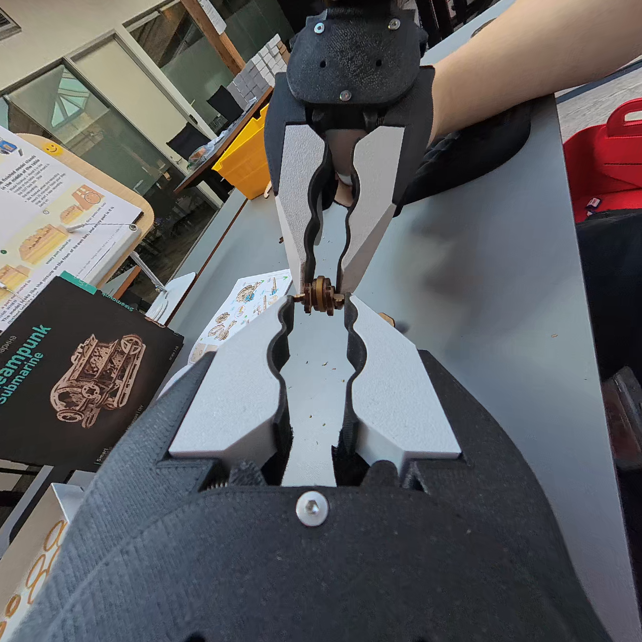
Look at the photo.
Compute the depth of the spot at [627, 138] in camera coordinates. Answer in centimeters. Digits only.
73.0
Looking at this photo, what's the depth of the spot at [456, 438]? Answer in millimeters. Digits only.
66
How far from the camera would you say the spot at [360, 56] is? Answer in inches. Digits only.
5.7
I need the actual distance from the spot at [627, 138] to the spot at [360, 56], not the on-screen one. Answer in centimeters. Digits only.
105.9
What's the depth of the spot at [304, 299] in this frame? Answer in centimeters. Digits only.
14.9
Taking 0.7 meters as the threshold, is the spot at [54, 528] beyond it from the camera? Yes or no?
No.
